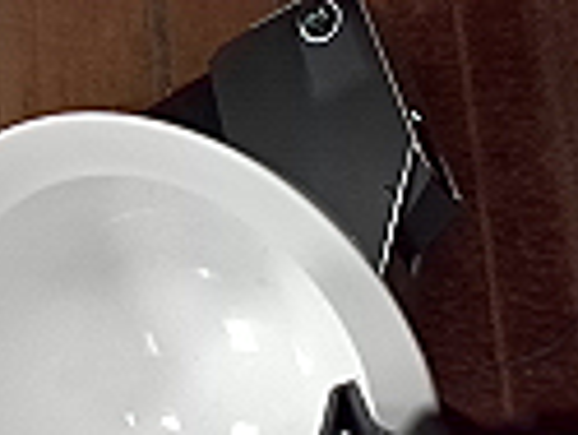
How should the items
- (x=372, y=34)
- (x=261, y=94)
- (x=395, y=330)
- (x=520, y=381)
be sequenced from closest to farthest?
(x=395, y=330), (x=372, y=34), (x=261, y=94), (x=520, y=381)

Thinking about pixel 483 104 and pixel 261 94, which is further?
pixel 483 104

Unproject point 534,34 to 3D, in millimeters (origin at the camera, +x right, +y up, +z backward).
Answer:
(408, 305, -672)

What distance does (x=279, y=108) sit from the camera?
525 millimetres

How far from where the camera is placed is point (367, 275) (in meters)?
0.14

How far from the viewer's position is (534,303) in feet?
2.17

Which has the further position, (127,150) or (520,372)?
(520,372)

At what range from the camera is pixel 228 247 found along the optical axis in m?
0.16

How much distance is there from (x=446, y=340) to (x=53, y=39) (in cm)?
121.5

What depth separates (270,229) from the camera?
0.481ft

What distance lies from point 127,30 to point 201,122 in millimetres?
592

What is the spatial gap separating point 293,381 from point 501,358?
25.66 inches

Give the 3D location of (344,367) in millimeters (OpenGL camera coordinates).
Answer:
(21, -56, -154)

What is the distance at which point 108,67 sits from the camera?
41.57 inches

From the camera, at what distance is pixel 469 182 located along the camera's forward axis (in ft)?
2.32

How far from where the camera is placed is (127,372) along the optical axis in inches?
6.50

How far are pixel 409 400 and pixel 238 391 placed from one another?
0.06m

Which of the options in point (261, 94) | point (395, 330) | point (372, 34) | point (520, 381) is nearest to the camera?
point (395, 330)

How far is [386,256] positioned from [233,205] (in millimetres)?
303

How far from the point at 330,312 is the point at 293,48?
44.3 centimetres

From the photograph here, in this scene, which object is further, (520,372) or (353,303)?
(520,372)

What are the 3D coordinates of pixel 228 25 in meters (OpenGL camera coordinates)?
(-0.128, 0.415, -0.911)

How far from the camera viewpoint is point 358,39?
1.574 feet
